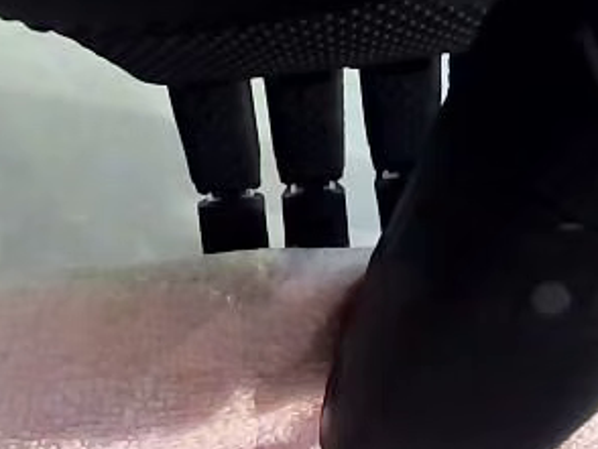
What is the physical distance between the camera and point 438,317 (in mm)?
67

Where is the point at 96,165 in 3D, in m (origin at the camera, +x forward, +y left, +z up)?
(0.239, 0.075, 0.021)

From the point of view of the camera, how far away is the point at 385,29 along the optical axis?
0.236 ft

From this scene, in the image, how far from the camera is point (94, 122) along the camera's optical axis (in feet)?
0.800

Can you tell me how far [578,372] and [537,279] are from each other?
1.5 cm

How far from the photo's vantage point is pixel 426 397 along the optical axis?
2.95 inches

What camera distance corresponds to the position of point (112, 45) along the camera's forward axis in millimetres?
73

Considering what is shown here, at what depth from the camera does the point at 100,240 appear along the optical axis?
22.9cm

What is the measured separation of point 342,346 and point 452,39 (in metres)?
0.044

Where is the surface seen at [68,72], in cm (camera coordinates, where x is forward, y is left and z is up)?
(24.9, 8.7, 5.7)

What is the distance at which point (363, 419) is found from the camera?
8.5 centimetres

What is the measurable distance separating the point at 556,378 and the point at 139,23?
5.8cm

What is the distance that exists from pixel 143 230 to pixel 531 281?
191mm

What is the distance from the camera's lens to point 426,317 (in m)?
0.068

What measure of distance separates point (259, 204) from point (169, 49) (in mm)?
55

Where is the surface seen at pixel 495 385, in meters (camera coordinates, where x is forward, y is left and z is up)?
(0.069, -0.023, -0.019)

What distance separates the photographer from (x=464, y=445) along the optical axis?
0.256 feet
